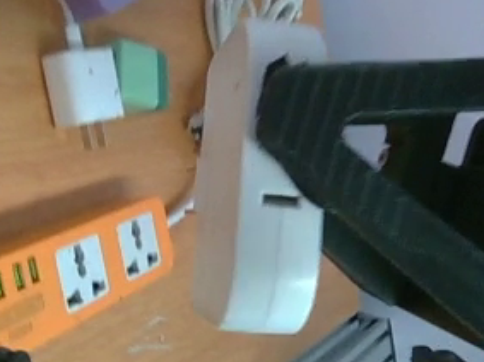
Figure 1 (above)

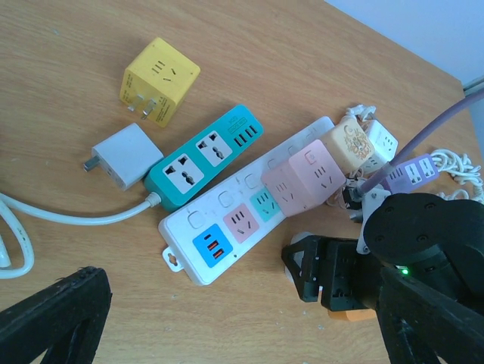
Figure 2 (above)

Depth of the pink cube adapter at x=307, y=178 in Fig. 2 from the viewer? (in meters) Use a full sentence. The photo places the pink cube adapter at x=307, y=178 in Fig. 2 at a depth of 0.309 m.
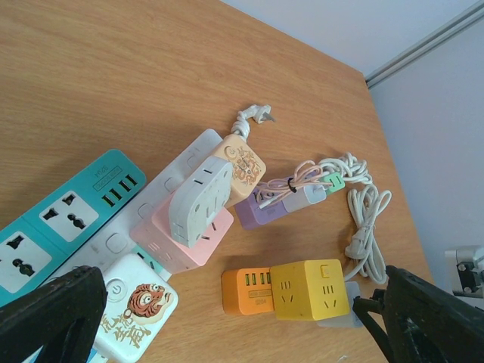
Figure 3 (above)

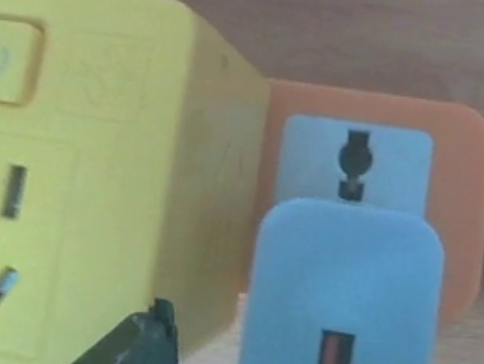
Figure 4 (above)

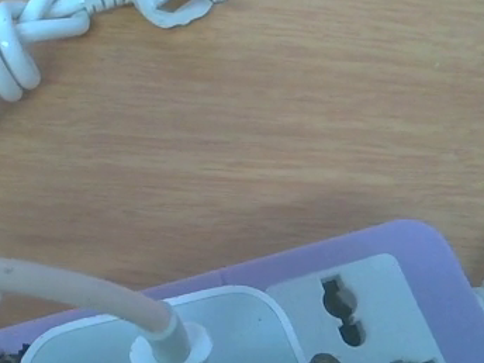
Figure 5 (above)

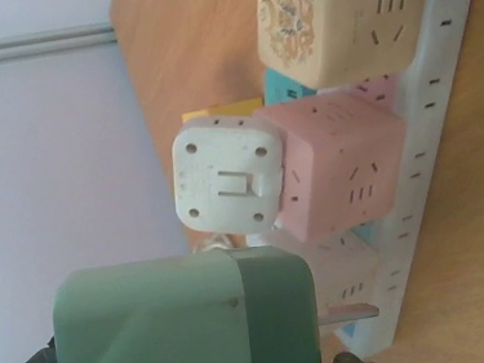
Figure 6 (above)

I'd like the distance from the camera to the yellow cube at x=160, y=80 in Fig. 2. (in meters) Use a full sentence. The z-distance from the camera to the yellow cube at x=160, y=80 in Fig. 2 is 0.298 m.
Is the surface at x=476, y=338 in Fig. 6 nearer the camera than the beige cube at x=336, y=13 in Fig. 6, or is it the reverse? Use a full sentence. Depth-wise, of the surface at x=476, y=338 in Fig. 6 and the beige cube at x=336, y=13 in Fig. 6, the nearer is the beige cube at x=336, y=13 in Fig. 6.
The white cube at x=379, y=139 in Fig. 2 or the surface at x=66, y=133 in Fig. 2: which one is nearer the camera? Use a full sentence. Measured from the camera, the closer of the white cube at x=379, y=139 in Fig. 2 and the surface at x=66, y=133 in Fig. 2 is the surface at x=66, y=133 in Fig. 2.
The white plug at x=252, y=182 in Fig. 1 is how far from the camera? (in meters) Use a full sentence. The depth at the white plug at x=252, y=182 in Fig. 1 is 0.125 m.
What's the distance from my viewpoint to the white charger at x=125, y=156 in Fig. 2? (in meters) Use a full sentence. The white charger at x=125, y=156 in Fig. 2 has a depth from the camera of 0.290 m.
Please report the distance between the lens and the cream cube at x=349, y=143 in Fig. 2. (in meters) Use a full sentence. The cream cube at x=349, y=143 in Fig. 2 lies at roughly 0.359 m from the camera.
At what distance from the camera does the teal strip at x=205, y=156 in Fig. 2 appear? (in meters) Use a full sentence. From the lens, the teal strip at x=205, y=156 in Fig. 2 is about 0.329 m away.
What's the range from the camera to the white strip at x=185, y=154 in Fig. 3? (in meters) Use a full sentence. The range from the camera to the white strip at x=185, y=154 in Fig. 3 is 0.342 m.
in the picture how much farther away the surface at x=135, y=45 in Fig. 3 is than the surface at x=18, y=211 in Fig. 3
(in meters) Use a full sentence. Depth-wise, the surface at x=135, y=45 in Fig. 3 exceeds the surface at x=18, y=211 in Fig. 3 by 0.136 m.
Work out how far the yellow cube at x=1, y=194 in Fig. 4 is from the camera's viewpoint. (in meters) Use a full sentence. The camera is separated from the yellow cube at x=1, y=194 in Fig. 4 by 0.111 m.
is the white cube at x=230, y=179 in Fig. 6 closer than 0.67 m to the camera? yes
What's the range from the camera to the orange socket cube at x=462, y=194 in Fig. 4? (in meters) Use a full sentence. Along the camera's viewing axis, the orange socket cube at x=462, y=194 in Fig. 4 is 0.146 m out.
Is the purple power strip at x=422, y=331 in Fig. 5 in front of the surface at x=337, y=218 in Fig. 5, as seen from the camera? yes
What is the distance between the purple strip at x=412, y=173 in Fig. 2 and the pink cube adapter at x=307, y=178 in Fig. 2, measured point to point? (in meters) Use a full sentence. A straight line from the purple strip at x=412, y=173 in Fig. 2 to the pink cube adapter at x=307, y=178 in Fig. 2 would be 0.301 m long.
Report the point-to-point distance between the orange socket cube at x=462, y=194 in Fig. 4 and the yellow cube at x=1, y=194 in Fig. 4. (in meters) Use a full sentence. Going straight from the orange socket cube at x=462, y=194 in Fig. 4 to the yellow cube at x=1, y=194 in Fig. 4 covers 0.087 m.
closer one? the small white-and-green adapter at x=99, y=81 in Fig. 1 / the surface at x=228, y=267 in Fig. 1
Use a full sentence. Measured from the camera, the closer of the small white-and-green adapter at x=99, y=81 in Fig. 1 and the surface at x=228, y=267 in Fig. 1 is the surface at x=228, y=267 in Fig. 1.
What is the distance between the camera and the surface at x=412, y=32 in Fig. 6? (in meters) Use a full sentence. The z-distance from the camera to the surface at x=412, y=32 in Fig. 6 is 0.242 m.
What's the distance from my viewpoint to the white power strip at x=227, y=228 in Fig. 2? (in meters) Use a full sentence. Judging by eye, the white power strip at x=227, y=228 in Fig. 2 is 0.315 m from the camera.
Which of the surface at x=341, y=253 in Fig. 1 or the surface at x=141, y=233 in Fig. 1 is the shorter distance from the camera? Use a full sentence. Looking at the surface at x=341, y=253 in Fig. 1 and the surface at x=141, y=233 in Fig. 1, the camera sits closer to the surface at x=341, y=253 in Fig. 1.
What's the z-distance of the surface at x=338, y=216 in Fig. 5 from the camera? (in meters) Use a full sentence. The distance from the camera to the surface at x=338, y=216 in Fig. 5 is 0.175 m.
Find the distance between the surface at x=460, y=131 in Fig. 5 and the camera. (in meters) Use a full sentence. The surface at x=460, y=131 in Fig. 5 sits 0.193 m from the camera.
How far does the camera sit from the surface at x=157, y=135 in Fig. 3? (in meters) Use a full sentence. The range from the camera to the surface at x=157, y=135 in Fig. 3 is 0.363 m.
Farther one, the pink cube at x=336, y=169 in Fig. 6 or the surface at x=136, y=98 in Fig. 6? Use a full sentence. In terms of distance to the camera, between the pink cube at x=336, y=169 in Fig. 6 and the surface at x=136, y=98 in Fig. 6 the larger belongs to the surface at x=136, y=98 in Fig. 6.
